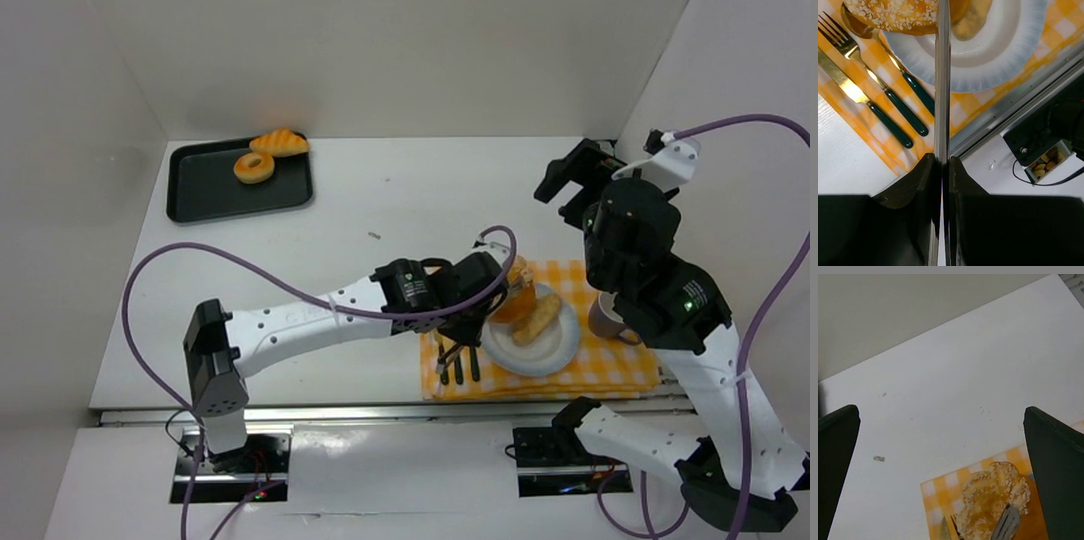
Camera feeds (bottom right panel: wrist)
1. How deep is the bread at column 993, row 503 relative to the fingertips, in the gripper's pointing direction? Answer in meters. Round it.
0.04 meters along the approach axis.
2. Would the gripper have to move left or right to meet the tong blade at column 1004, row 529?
From what I can see, right.
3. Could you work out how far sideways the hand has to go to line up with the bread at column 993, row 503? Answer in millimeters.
Close to 65 millimeters right.
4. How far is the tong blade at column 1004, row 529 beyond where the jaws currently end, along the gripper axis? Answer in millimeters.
The tong blade at column 1004, row 529: 7 millimeters.
